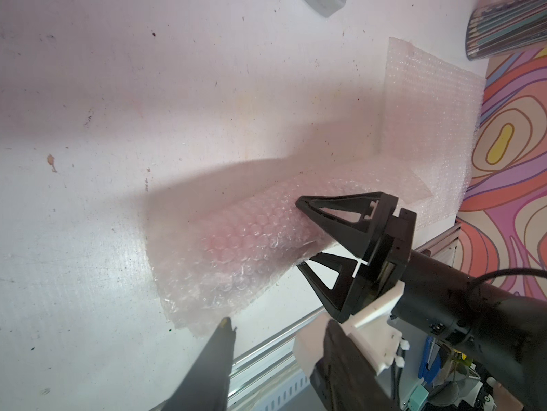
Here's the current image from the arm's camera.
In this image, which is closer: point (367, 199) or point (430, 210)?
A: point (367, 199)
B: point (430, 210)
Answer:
A
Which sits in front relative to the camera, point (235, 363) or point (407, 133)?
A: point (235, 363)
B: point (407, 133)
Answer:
A
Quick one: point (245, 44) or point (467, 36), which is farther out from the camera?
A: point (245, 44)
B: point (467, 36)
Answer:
B
